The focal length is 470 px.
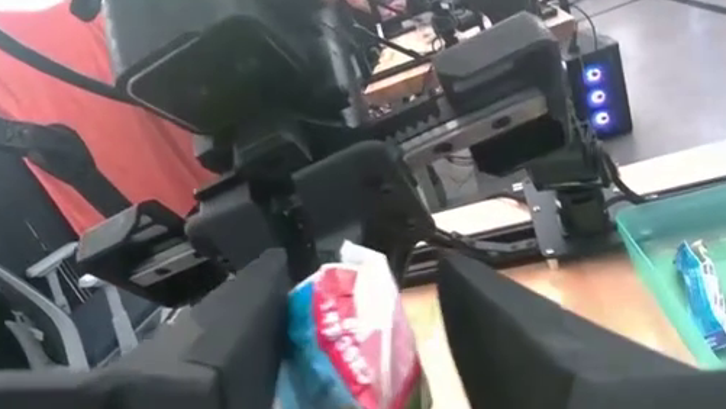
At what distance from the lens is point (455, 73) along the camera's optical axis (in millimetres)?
147

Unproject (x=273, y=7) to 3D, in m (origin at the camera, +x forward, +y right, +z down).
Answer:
(0.139, -0.027, -0.060)

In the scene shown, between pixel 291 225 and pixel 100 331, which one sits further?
pixel 100 331

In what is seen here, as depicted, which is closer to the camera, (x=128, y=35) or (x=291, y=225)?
(x=128, y=35)

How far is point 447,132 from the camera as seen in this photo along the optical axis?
161 millimetres

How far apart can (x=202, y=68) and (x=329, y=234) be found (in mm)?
66

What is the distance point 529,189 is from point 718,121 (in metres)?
2.256

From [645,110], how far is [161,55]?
3164 mm

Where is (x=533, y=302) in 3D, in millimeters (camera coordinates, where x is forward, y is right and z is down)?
(77, 27, 16)

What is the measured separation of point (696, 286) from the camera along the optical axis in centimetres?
48.9

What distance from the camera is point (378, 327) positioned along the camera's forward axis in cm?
8.8

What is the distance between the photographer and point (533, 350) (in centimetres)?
7.3

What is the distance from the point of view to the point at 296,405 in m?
0.094

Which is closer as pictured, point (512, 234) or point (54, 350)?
point (512, 234)

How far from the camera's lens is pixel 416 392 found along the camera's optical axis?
89 mm

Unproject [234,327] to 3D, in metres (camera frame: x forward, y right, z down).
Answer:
(0.068, -0.019, 0.018)

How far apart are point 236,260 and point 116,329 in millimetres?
1829

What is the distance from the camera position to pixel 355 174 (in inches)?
5.92

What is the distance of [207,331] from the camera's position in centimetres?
6.6

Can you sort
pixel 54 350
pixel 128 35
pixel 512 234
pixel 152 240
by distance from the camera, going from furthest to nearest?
1. pixel 54 350
2. pixel 512 234
3. pixel 152 240
4. pixel 128 35

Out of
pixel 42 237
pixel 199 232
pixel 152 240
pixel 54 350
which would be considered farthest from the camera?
pixel 42 237

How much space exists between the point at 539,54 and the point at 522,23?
0.44 inches

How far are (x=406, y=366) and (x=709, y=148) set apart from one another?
0.808 m
